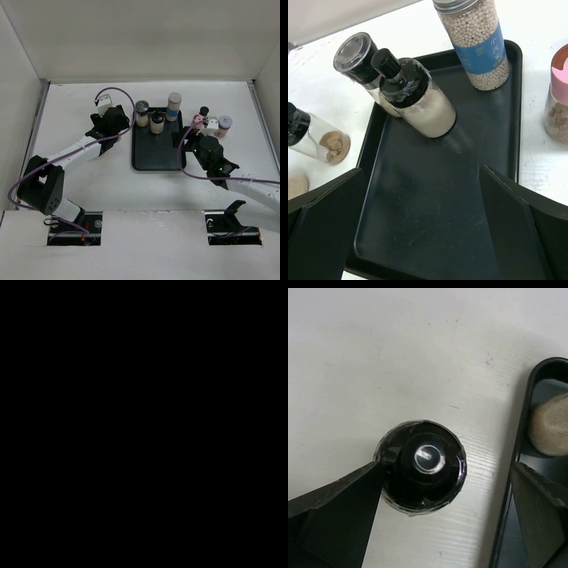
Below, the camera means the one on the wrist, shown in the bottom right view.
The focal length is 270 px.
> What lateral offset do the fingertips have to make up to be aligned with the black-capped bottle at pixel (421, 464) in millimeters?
14 mm left
